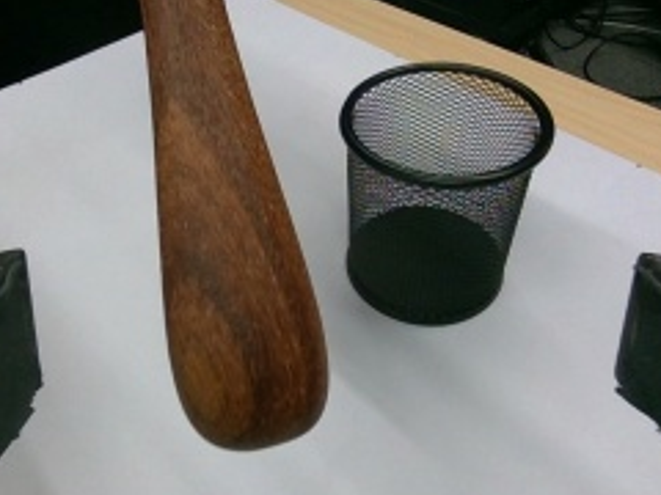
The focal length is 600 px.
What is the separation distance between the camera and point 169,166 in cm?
11.2

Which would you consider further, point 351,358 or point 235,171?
point 351,358

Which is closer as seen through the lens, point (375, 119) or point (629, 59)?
point (375, 119)

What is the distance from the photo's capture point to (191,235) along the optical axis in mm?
109

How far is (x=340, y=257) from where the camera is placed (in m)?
0.34

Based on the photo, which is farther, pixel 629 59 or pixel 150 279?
pixel 629 59

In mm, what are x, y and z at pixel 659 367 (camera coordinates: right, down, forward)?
(41, 15, 80)

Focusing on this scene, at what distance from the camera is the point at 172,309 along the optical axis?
11.0 cm

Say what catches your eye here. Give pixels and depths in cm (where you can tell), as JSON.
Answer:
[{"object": "mesh cup", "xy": [444, 193]}, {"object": "brush handle", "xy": [232, 246], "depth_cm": 10.9}]

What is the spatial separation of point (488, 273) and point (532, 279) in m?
0.05

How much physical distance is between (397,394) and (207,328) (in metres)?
0.19

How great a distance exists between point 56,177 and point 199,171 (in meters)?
0.33

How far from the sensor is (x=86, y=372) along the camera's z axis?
0.29m

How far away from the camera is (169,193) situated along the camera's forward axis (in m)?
0.11

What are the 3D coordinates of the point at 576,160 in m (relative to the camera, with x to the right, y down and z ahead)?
(0.154, -0.055, 0.393)

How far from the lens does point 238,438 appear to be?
0.360 ft

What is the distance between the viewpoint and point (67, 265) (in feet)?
1.10

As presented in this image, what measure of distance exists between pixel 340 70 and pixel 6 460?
35.8 cm
